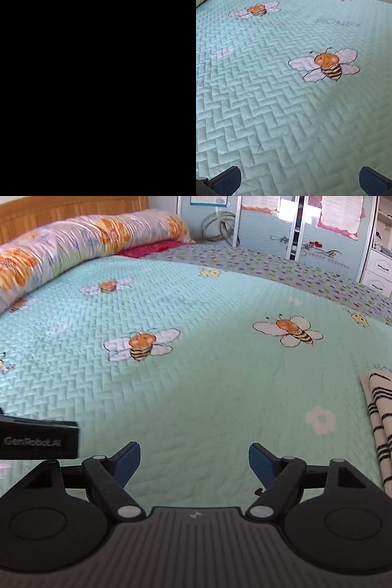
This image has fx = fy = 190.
1. For this image, determine the depth of the spot at pixel 281,83. Round it.
I'd say 33 cm.
2. Let me check the distance from the spot at pixel 205,63 to the spot at pixel 375,104. Round it.
Close to 37 cm.
3. Work out how far the spot at pixel 346,51 is from the camera's viewpoint. Round it.
Roughly 40 cm.
4. What depth does the camera see the spot at pixel 380,160 at? Round it.
Around 22 cm.
5. Between the spot at pixel 371,98 and the spot at pixel 205,63, which is at greater depth?
The spot at pixel 205,63 is the more distant one.
6. Distance of the spot at pixel 257,107 from the lens? Round it.
The camera is 30 cm from the spot at pixel 257,107.
